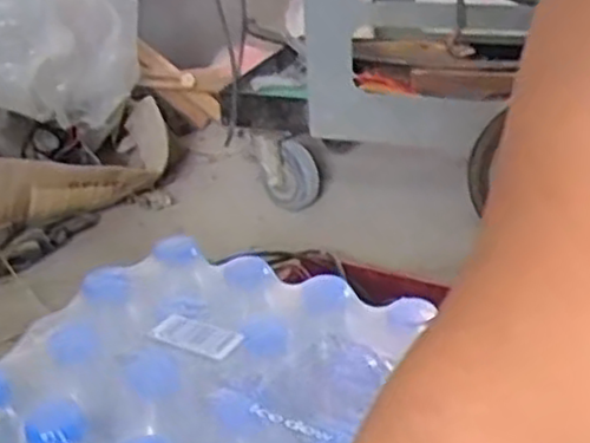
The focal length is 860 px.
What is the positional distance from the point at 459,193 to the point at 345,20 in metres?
0.296

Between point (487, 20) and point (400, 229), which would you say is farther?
point (400, 229)

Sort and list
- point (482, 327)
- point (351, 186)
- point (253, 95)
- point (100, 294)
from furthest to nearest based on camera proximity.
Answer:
point (351, 186) > point (253, 95) > point (100, 294) > point (482, 327)

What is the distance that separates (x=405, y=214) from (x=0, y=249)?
1.804ft

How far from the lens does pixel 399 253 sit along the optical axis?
48.17 inches

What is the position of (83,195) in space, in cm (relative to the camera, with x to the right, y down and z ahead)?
(-28.3, -3.5, 113.5)

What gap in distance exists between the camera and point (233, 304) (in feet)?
1.818

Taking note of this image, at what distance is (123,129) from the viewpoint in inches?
51.19

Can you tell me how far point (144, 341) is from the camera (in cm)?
51.7

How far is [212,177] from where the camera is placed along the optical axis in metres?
1.287

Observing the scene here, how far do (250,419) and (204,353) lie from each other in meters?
0.062

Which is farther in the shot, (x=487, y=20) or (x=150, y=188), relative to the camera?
(x=150, y=188)

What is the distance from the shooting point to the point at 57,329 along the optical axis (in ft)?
1.766

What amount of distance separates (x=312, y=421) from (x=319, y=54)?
0.768 metres

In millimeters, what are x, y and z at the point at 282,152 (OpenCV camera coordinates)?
(-17, -91, 1136)

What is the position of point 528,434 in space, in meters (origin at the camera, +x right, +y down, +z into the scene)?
(0.051, 0.046, 0.189)

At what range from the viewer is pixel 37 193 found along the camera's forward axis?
3.555ft

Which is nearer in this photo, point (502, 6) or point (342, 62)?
point (502, 6)

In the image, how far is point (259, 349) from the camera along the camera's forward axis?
0.506 m

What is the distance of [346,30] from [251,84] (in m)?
0.145

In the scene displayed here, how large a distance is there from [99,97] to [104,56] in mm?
70

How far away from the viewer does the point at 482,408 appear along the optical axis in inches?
7.67

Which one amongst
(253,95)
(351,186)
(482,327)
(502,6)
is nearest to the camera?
(482,327)
